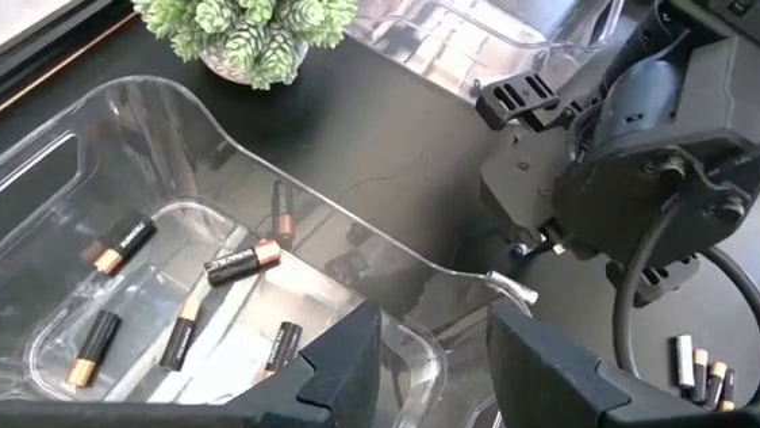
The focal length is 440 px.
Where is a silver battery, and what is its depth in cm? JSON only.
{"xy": [682, 340], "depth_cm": 36.3}
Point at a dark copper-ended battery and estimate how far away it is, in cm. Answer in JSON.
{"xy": [283, 191], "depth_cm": 25.6}
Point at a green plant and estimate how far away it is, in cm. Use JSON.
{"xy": [261, 29], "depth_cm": 26.4}
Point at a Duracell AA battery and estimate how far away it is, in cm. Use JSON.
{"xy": [108, 320], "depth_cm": 25.8}
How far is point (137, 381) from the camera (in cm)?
25.7
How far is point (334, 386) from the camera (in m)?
0.06
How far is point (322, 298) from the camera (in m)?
0.30
